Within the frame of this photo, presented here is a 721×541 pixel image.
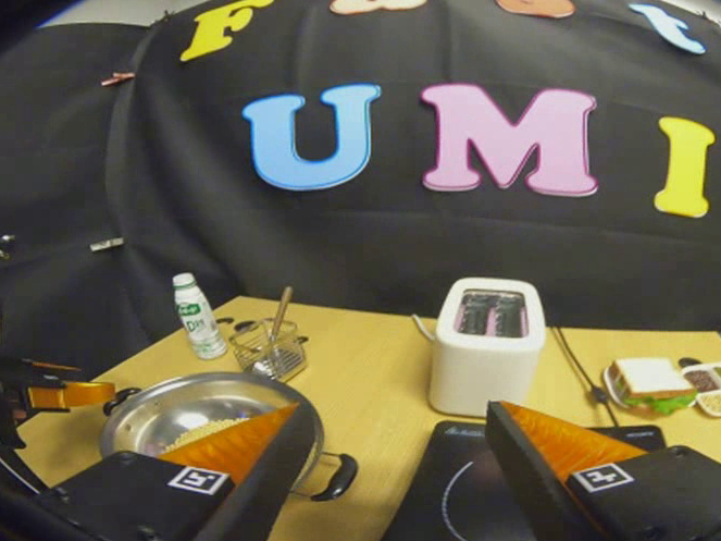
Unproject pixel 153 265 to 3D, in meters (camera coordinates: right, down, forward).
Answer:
(-0.641, -0.035, 0.851)

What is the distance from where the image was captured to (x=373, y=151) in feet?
2.103

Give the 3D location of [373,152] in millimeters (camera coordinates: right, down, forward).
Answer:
(21, -277, 642)

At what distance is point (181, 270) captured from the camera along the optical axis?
0.877 metres

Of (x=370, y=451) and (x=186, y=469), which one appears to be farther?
(x=370, y=451)

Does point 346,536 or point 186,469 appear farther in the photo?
point 346,536

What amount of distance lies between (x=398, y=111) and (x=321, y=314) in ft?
1.670

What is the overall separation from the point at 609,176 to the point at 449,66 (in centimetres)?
40.3

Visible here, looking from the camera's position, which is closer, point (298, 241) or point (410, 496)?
point (410, 496)

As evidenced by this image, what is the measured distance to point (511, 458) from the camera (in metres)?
0.093

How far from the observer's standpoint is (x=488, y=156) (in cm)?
55.8

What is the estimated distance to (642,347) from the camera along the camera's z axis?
41.1 cm

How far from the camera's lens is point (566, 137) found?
484 millimetres

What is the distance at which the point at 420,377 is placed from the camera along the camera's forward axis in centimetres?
45.9

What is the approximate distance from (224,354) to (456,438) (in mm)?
436

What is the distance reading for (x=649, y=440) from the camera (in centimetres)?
19.9

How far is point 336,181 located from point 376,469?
620 millimetres

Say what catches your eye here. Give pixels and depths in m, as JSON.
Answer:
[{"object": "cooktop", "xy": [462, 498], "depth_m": 0.214}, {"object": "sandwich", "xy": [659, 385], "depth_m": 0.257}, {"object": "pot", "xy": [181, 413], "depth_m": 0.331}]
